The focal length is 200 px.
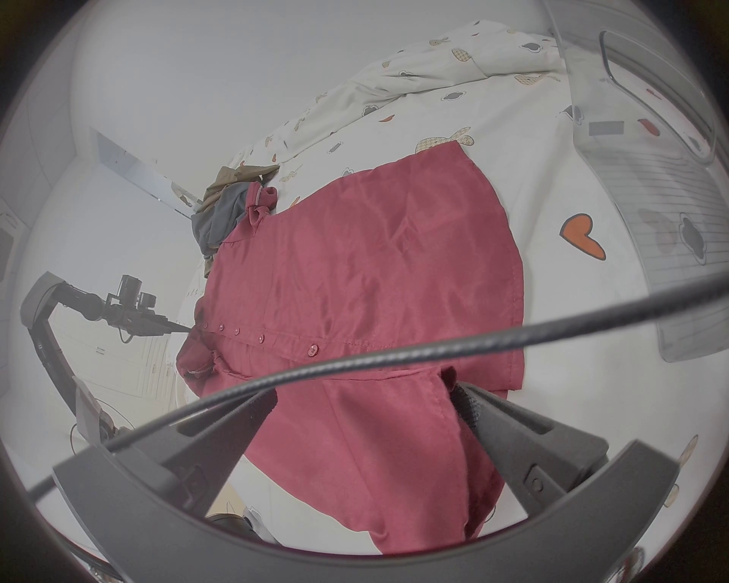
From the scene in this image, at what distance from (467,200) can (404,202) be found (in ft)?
0.21

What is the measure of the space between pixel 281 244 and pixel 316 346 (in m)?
0.22

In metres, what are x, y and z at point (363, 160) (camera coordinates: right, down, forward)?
(0.000, -0.219, 0.291)

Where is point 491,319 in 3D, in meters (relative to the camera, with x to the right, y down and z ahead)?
(0.075, 0.016, 0.104)

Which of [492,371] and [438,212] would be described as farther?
[438,212]

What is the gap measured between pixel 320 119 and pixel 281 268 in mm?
540

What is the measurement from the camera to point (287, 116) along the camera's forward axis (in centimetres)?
83.6

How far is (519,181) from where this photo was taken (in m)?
0.13

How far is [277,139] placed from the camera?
28.69 inches

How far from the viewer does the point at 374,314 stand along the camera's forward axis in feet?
0.52

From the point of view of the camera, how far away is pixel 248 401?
0.07 metres

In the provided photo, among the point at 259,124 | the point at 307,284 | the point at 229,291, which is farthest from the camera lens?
the point at 259,124

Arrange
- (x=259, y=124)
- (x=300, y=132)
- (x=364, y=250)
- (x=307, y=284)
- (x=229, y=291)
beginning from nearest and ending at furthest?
1. (x=364, y=250)
2. (x=307, y=284)
3. (x=229, y=291)
4. (x=300, y=132)
5. (x=259, y=124)

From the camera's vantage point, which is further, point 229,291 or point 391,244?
point 229,291

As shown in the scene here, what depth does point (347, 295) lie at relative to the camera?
184 millimetres

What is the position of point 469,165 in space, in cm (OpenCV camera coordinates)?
(10.2, -12.3, 15.8)

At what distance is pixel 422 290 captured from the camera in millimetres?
140

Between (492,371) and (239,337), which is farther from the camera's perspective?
(239,337)

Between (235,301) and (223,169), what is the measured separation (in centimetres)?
64.5

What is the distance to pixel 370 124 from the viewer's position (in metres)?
0.36

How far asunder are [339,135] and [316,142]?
14.9 cm

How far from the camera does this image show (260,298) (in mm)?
288

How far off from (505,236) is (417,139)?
218 mm
